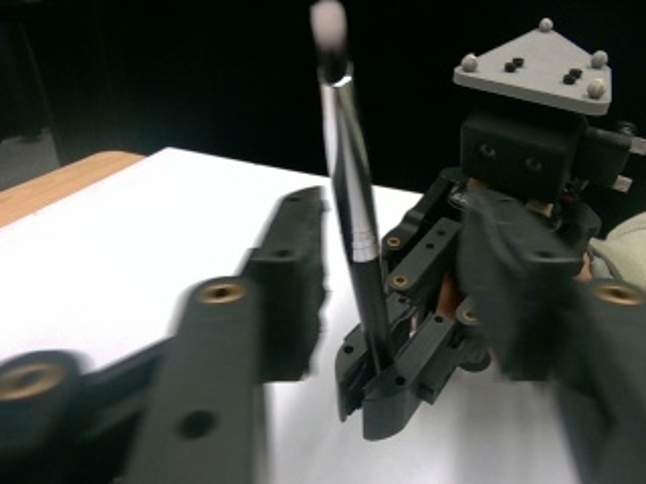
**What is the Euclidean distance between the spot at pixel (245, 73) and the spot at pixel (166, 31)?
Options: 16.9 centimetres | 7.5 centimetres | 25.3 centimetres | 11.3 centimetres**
25.3 centimetres

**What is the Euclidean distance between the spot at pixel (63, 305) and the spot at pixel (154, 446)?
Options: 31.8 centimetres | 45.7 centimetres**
31.8 centimetres

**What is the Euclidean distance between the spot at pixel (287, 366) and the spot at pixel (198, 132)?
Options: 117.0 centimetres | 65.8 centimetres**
117.0 centimetres

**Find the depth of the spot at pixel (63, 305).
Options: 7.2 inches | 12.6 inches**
12.6 inches

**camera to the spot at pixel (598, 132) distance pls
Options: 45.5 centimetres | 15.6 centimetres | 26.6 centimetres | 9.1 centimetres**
15.6 centimetres

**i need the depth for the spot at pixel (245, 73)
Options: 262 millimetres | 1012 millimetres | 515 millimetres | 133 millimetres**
1012 millimetres

